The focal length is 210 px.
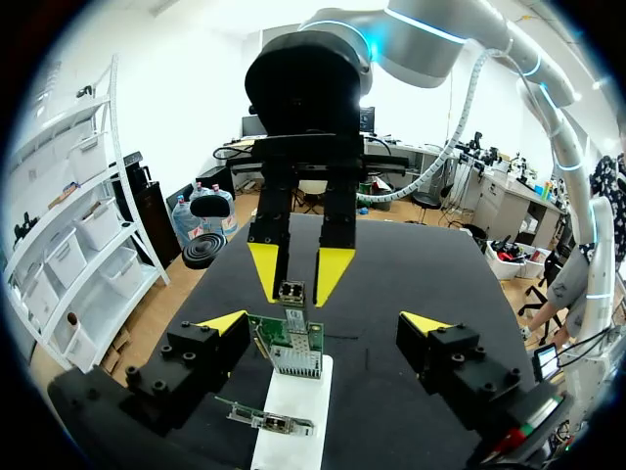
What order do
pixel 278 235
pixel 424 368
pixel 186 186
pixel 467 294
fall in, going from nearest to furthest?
1. pixel 424 368
2. pixel 278 235
3. pixel 467 294
4. pixel 186 186

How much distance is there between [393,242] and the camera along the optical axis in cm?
49.5

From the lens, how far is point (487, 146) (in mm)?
1982

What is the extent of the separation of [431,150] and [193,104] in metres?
2.89

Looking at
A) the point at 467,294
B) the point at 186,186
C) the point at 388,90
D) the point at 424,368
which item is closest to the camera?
the point at 424,368

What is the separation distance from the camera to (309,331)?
15.5cm

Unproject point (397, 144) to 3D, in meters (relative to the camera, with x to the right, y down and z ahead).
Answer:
(0.872, -1.100, 2.091)

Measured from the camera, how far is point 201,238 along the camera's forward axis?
116.6 centimetres

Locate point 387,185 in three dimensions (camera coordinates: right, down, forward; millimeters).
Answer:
(800, -658, 2365)

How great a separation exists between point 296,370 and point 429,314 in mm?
247

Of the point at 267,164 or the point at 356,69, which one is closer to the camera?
the point at 356,69

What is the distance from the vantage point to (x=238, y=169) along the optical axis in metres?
0.15

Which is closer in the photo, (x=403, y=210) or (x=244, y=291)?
(x=244, y=291)

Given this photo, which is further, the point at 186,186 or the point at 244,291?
the point at 186,186

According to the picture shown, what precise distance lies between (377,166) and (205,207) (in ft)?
4.33

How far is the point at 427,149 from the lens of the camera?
206.0 cm

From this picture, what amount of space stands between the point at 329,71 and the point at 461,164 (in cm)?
268.1

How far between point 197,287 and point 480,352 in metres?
0.45

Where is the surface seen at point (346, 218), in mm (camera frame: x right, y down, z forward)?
(15, -13, 128)

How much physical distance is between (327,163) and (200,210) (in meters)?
1.34

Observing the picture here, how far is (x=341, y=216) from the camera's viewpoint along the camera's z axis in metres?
0.13

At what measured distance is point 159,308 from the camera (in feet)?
3.63

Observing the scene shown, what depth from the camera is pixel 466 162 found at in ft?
5.83
